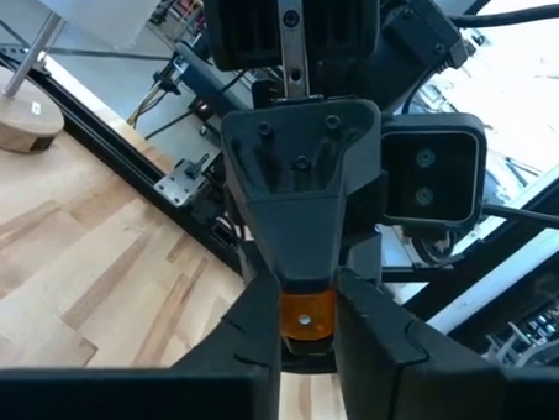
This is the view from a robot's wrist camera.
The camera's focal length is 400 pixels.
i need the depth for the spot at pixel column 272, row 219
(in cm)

11.5 cm.

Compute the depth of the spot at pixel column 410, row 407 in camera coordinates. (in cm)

5.7 cm.

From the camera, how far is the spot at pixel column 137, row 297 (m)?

0.432 m.

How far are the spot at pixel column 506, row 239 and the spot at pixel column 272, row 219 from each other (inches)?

22.7 in.

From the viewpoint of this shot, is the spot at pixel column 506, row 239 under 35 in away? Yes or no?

Yes.

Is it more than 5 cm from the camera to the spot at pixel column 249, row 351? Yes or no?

Yes.

